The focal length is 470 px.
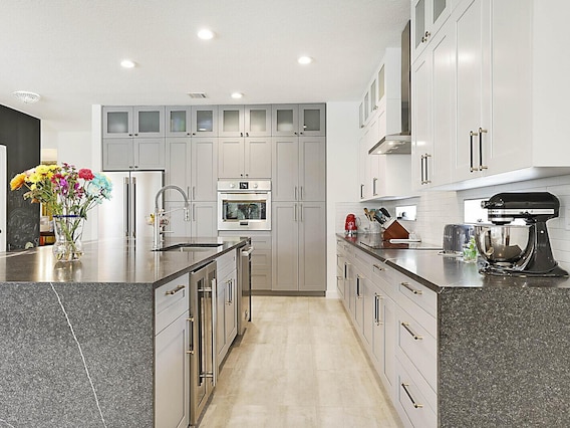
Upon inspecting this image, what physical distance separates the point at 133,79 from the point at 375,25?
2817 mm

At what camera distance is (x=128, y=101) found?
621 cm

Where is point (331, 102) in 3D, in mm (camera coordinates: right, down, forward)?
(623, -1480, 6225)

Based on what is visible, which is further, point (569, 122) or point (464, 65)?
point (464, 65)

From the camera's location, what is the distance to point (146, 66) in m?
4.70

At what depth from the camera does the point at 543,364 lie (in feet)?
5.11

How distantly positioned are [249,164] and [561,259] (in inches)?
187

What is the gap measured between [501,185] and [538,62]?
3.64ft

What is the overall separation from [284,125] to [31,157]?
3.91m

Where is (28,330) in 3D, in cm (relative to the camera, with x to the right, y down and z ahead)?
(-92, 42, 169)

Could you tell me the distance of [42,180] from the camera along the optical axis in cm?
229

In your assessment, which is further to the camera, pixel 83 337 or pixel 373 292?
pixel 373 292

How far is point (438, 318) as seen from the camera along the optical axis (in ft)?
5.30

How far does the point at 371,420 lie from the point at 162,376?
4.18 feet

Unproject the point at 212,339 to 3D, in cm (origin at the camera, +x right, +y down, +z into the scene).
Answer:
(-41, 70, 263)

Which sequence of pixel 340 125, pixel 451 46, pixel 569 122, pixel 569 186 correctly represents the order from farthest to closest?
pixel 340 125
pixel 451 46
pixel 569 186
pixel 569 122

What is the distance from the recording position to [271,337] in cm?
420

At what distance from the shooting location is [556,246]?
2.04m

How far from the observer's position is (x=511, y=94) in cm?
171

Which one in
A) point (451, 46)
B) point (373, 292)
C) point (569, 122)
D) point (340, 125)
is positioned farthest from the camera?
point (340, 125)

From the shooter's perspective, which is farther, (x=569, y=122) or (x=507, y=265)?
(x=507, y=265)

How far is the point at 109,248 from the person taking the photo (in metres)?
3.28

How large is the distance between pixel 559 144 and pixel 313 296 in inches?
193
